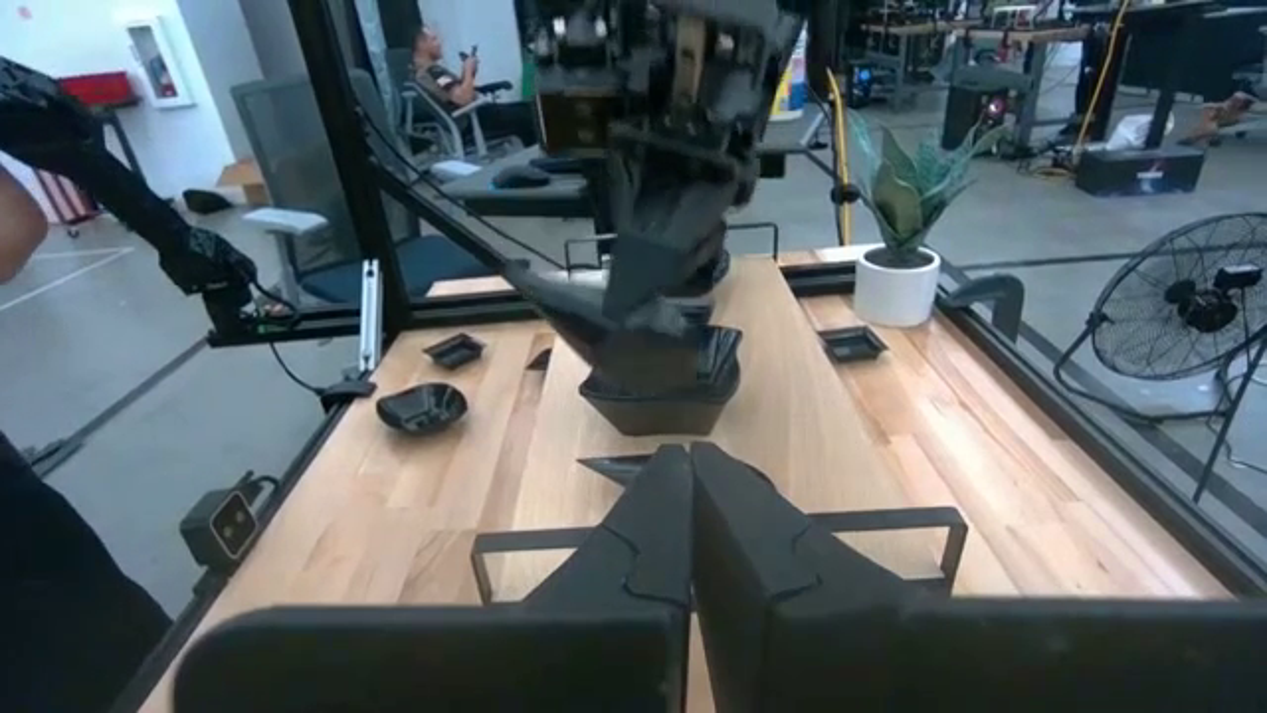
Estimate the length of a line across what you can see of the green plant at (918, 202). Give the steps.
Actual size ≈ 14.6 cm
Endpoints: (912, 266), (925, 138)
Apparent size = sqrt((925 - 912)^2 + (266 - 138)^2) = 129 px
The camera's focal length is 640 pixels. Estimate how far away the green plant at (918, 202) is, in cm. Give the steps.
Distance = focal length * actual size / apparent size = 640 * 14.6 / 129 = 72.4 cm
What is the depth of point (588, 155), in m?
0.330
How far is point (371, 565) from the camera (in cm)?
51.1
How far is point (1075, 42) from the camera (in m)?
4.180
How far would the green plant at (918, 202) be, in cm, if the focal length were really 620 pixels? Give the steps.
Distance = focal length * actual size / apparent size = 620 * 14.6 / 129 = 70.2 cm
